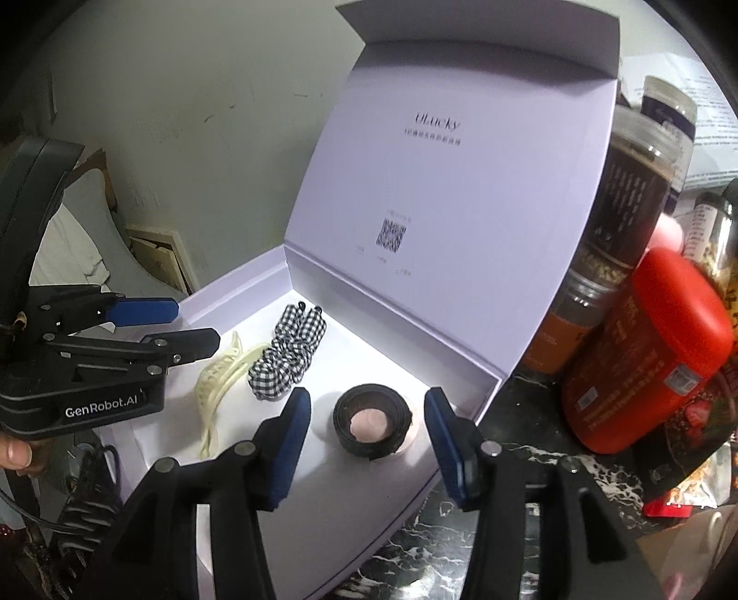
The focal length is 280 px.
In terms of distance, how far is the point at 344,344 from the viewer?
0.796ft

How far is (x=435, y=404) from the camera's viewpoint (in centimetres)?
10.5

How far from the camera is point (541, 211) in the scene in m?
0.128

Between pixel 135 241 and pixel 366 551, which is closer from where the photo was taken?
pixel 366 551

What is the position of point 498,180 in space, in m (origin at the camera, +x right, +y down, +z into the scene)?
(0.078, -0.082, 0.140)

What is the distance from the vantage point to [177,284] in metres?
0.725

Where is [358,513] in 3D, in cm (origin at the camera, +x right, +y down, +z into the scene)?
(-0.5, 12.3, 14.9)

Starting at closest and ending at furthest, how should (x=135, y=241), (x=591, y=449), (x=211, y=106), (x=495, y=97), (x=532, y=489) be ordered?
(x=532, y=489)
(x=495, y=97)
(x=591, y=449)
(x=211, y=106)
(x=135, y=241)

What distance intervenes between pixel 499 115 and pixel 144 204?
89.2cm

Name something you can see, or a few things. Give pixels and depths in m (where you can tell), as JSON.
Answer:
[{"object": "red container", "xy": [646, 351]}, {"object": "dark marbled desk", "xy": [526, 414], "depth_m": 0.197}]

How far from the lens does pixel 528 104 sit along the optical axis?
4.59 inches

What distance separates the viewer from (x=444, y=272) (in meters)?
0.169

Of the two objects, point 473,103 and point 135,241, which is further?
point 135,241

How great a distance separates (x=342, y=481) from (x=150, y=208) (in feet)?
2.805

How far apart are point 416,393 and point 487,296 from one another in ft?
0.310

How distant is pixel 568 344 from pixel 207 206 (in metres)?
0.640

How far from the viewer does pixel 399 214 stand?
0.182m

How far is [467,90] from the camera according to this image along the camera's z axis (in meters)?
0.137
